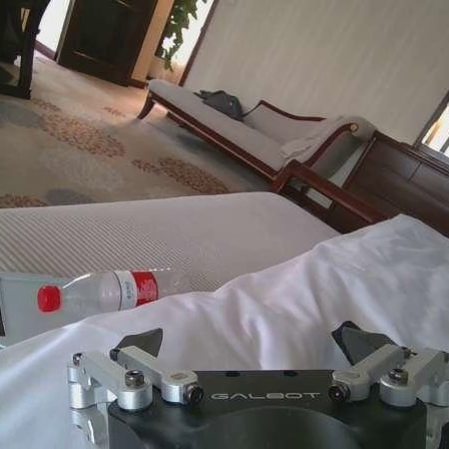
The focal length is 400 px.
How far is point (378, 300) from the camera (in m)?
0.550
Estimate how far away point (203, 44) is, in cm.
387.3
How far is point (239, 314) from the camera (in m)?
0.362
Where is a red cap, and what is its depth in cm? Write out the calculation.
Pixel: (48, 298)
Edges: (49, 286), (49, 312)
Apparent size = 312 - 286 = 26 px
Actual size ~ 3.1 cm
Depth = focal length * actual size / apparent size = 400 * 3.1 / 26 = 47.7 cm
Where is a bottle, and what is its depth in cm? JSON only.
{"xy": [95, 293], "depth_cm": 49.1}
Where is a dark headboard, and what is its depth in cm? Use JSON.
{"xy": [394, 177], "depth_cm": 281.3}
